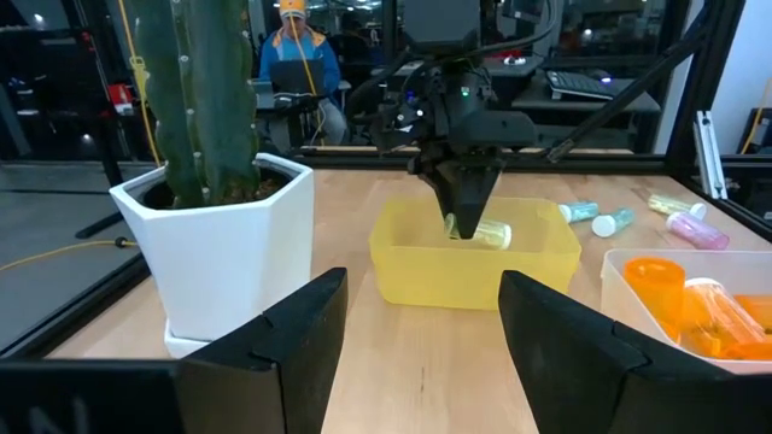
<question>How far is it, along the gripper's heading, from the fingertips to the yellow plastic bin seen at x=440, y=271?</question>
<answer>220 mm</answer>
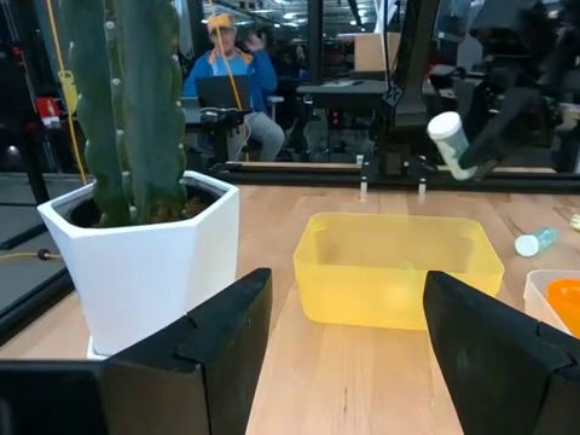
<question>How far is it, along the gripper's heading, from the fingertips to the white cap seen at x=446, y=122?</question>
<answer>257 mm</answer>
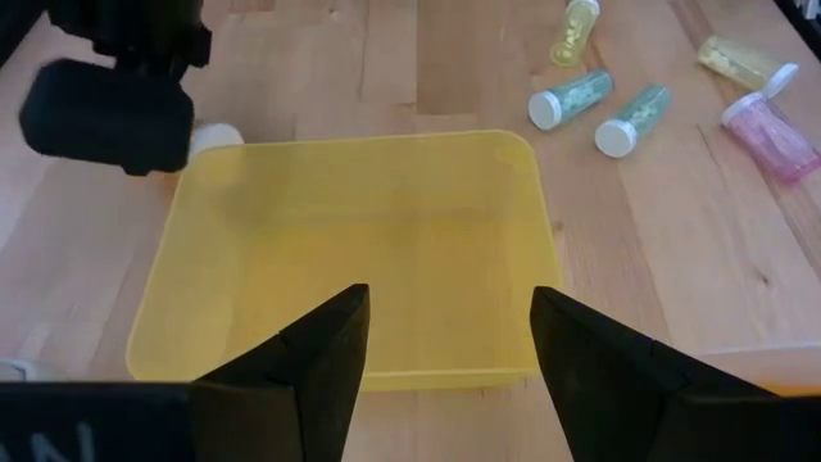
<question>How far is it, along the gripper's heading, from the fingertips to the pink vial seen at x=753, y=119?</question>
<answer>196 mm</answer>
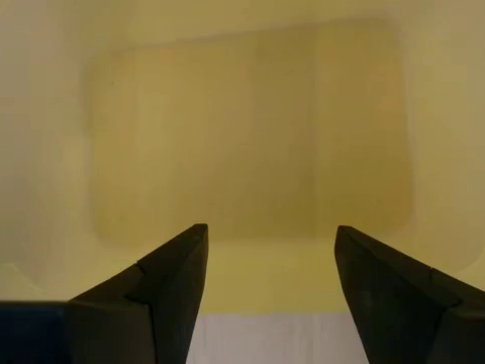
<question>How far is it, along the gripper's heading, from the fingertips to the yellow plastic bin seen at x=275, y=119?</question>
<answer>72 mm</answer>
